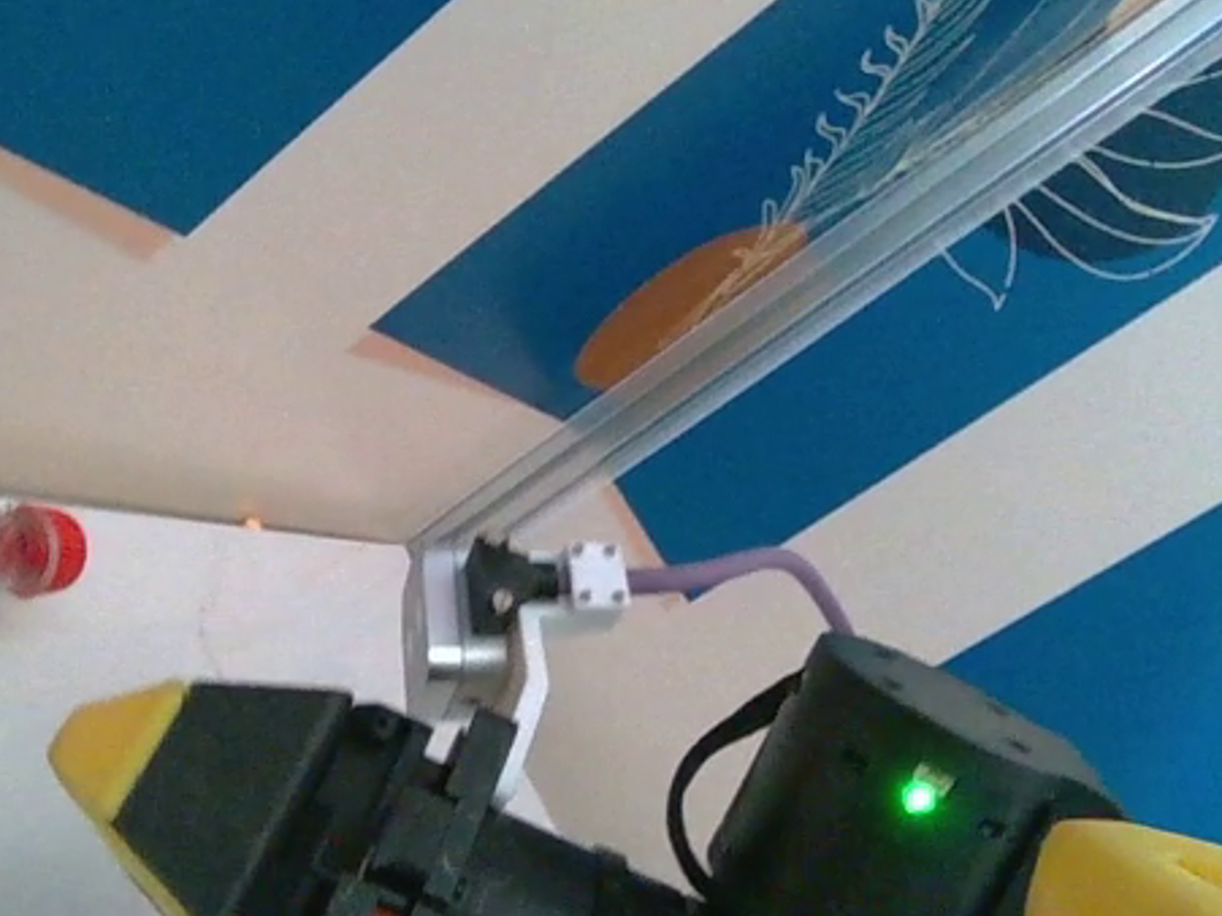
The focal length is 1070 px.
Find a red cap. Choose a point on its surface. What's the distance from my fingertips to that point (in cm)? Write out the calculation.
Where the fingertips would meet: at (493, 880), depth ≈ 9.4 cm
Red cap: at (44, 551), depth ≈ 35.3 cm
Forward = object depth - fingertip depth = 35.3 - 9.4 = 25.9 cm
Right of the fingertips ≈ -14.5 cm
Down from the fingertips ≈ -1.2 cm
Straight-line distance = sqrt(forward^2 + right^2 + down^2) = sqrt(25.9^2 + (-14.5)^2 + (-1.2)^2) = 29.7 cm
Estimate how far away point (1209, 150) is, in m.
0.605
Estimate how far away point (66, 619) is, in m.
0.401
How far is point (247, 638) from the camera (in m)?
0.493
